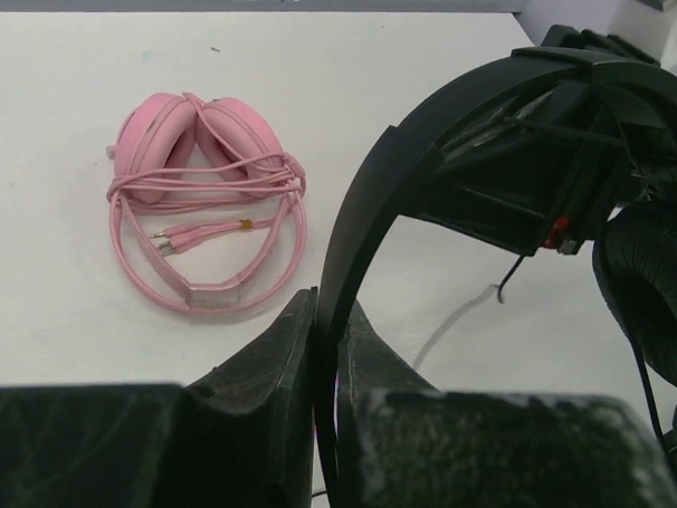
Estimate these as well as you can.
### Applying a synthetic depth-of-field filter focused right near the lens, which would lose less detail, the pink headphones or the padded ear cup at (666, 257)?
the padded ear cup

### If the camera faces along -z, as in OpenGL, which would have the smaller z coordinate, the padded ear cup or the pink headphones?
the pink headphones

### If the left and right halves of the photo were swapped, would the pink headphones end up in the right half?
yes

### If the pink headphones drifted to the right in the image, would it gain clearance from the padded ear cup?
no

### If the photo were rotated 90 degrees clockwise, which would be further right: the padded ear cup or the pink headphones?
the pink headphones

